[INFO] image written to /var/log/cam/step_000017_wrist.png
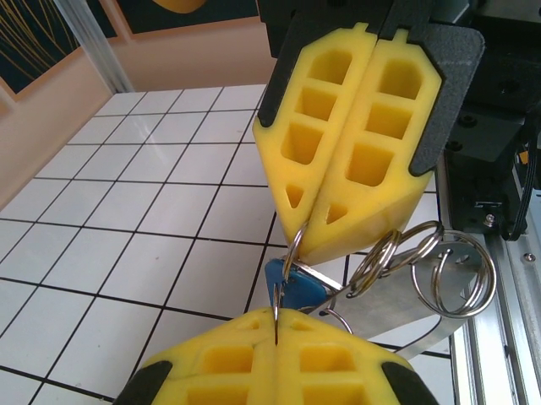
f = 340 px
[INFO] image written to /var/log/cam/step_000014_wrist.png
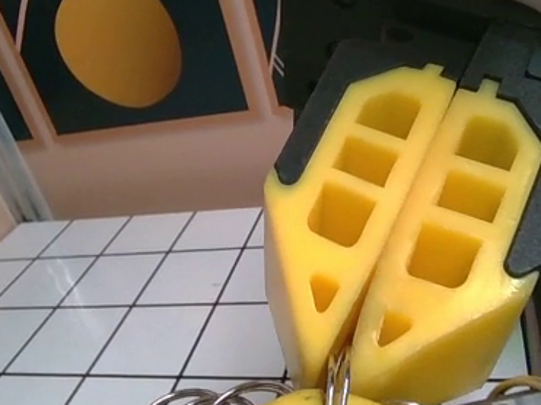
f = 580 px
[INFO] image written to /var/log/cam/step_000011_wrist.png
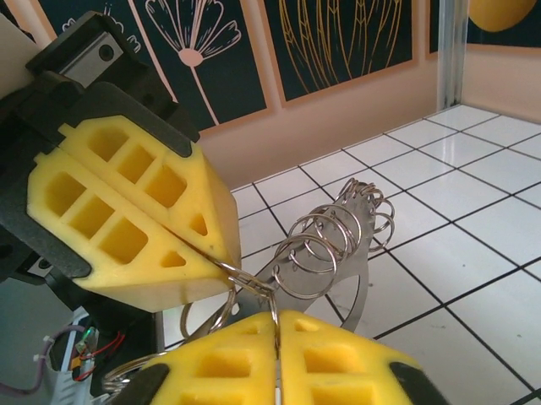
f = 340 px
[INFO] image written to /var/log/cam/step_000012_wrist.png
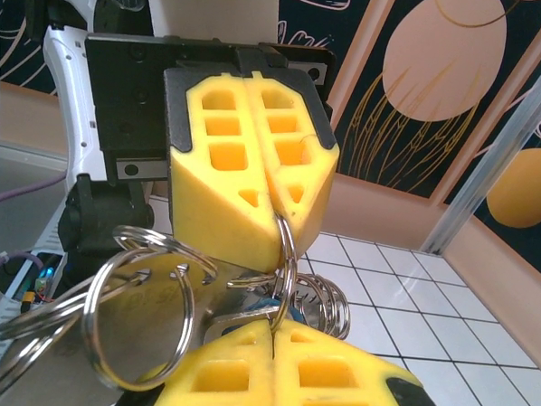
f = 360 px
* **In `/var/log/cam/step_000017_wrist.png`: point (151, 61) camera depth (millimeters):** 794
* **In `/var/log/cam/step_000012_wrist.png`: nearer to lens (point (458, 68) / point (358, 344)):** point (358, 344)
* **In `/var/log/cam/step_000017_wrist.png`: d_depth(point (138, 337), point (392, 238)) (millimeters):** 268
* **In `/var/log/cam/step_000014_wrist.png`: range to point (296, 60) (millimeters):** 153
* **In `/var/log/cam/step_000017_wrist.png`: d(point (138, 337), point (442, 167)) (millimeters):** 424
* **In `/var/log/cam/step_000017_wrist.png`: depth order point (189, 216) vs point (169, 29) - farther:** point (169, 29)
